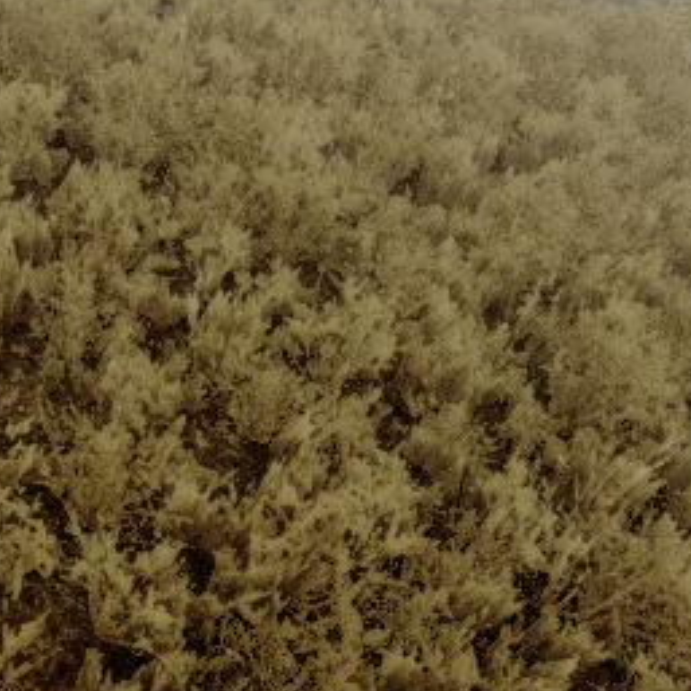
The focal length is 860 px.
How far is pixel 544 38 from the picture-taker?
843cm

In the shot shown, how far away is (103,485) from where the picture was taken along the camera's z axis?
326 centimetres

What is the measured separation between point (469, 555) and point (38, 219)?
2.67 metres

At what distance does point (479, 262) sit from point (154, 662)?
322 cm

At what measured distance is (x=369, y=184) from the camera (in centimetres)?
557

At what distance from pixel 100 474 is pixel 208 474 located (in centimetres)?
63

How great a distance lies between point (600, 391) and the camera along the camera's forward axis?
496 centimetres

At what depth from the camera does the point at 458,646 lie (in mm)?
3479

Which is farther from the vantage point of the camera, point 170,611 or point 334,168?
point 334,168

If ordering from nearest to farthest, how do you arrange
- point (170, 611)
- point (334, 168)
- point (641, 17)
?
point (170, 611)
point (334, 168)
point (641, 17)

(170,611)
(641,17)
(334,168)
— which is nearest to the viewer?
(170,611)

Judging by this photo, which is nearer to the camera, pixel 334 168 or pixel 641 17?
pixel 334 168

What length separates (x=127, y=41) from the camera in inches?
233

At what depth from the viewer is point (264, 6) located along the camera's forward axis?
6217 millimetres

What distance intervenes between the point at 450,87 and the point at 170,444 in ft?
14.8

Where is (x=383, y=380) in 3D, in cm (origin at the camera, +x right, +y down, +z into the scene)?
(15, 18, 483)

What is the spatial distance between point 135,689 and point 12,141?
11.0 feet

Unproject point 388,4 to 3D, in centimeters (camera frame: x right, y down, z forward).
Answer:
(32, -309, 788)

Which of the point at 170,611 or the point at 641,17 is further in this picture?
the point at 641,17

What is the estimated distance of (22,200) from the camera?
14.5 ft

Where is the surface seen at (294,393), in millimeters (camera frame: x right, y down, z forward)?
(-263, 211, 3904)

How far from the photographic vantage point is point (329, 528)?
3.41 metres

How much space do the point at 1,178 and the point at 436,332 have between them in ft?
8.64
